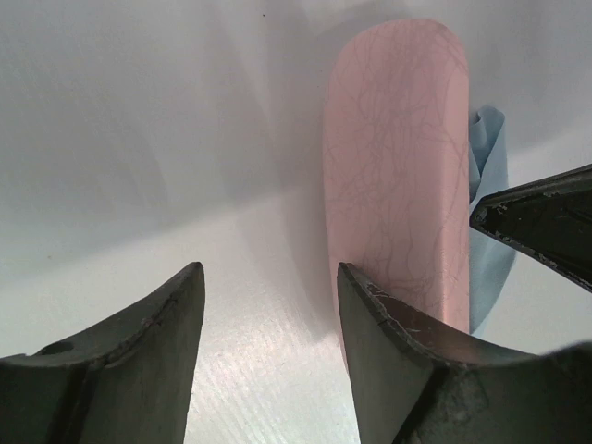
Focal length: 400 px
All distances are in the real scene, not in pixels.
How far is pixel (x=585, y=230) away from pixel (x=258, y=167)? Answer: approx. 13.1 cm
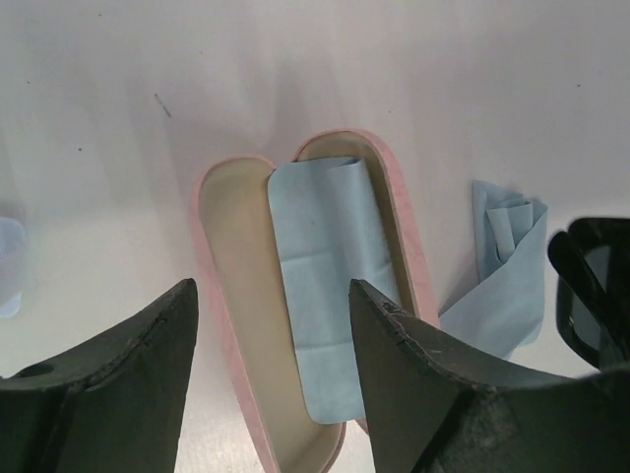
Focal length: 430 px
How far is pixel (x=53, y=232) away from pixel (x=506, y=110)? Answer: approx. 25.9 cm
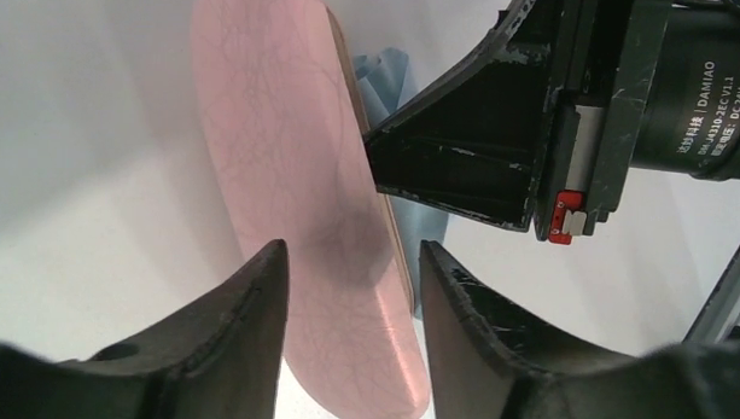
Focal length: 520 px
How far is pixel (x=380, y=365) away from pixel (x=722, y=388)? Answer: approx. 14.2 cm
